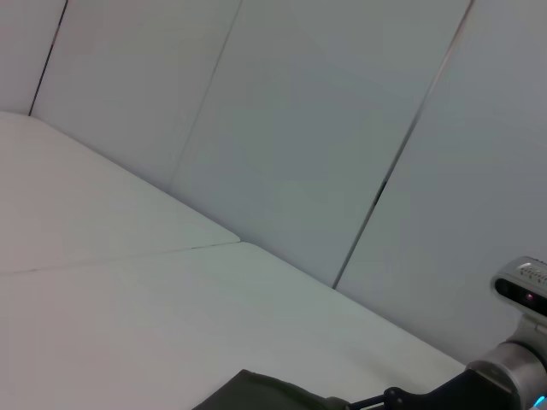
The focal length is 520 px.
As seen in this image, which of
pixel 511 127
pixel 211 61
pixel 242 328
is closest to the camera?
pixel 242 328

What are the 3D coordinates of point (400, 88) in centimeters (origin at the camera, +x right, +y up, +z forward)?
(20.4, 18.5, 80.2)

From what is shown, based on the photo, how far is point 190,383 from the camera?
1.427 feet

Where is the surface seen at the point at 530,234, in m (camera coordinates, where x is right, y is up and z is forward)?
(0.371, -0.037, 0.741)

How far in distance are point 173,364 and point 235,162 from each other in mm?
514

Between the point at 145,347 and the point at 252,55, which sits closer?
the point at 145,347

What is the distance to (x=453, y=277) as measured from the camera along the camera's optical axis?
0.784m

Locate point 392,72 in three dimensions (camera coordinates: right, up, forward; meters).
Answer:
(0.193, 0.210, 0.806)

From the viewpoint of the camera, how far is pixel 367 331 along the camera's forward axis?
73.2cm

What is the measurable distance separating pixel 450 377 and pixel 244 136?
498mm

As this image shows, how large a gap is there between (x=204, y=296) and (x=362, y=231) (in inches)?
12.83

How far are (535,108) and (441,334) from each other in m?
0.355

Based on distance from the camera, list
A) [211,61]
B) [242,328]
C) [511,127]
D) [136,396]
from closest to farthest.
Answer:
[136,396], [242,328], [511,127], [211,61]

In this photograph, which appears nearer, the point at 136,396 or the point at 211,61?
the point at 136,396

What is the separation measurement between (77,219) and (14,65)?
19.43 inches

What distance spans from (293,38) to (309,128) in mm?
151

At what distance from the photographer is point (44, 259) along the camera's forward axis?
0.530m

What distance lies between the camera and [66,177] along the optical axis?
31.78 inches

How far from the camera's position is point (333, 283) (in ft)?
2.797

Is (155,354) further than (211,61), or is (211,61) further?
(211,61)

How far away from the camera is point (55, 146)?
944 mm

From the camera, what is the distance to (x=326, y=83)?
0.846m

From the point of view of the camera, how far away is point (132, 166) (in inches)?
39.31
